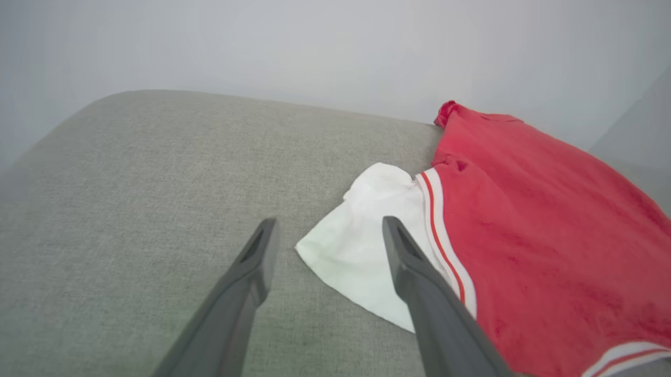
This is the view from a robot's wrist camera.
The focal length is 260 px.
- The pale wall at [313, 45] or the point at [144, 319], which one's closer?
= point at [144, 319]
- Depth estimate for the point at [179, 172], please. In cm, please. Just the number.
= 24.3
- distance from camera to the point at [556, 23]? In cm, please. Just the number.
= 42.5
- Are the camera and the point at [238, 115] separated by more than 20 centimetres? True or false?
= true
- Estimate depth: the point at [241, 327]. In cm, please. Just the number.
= 6.5
